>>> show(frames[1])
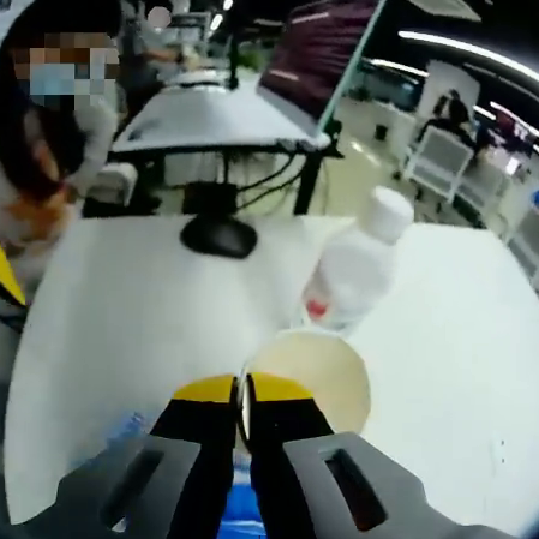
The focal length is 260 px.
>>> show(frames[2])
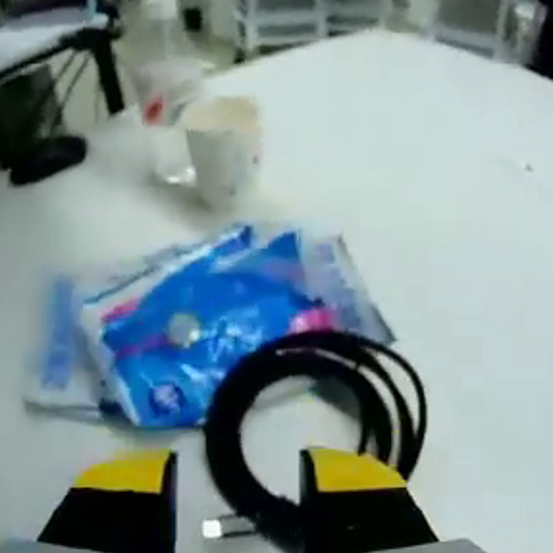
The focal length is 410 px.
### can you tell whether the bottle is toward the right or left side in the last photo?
left

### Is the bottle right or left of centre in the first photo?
right

